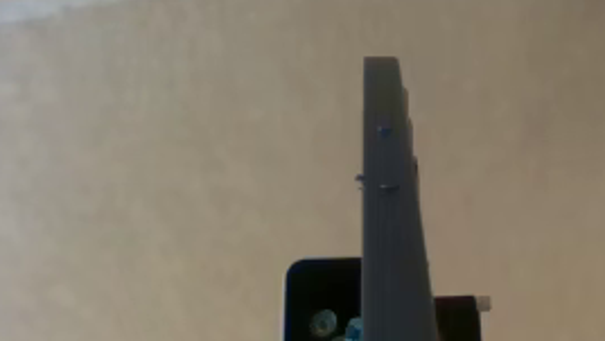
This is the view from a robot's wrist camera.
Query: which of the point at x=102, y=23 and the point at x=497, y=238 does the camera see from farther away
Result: point at x=497, y=238
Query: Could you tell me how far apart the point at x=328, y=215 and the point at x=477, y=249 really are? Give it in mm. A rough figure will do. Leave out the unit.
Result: 133
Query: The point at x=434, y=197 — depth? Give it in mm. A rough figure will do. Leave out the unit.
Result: 498
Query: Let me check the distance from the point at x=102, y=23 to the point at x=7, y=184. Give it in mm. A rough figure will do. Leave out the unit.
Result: 132
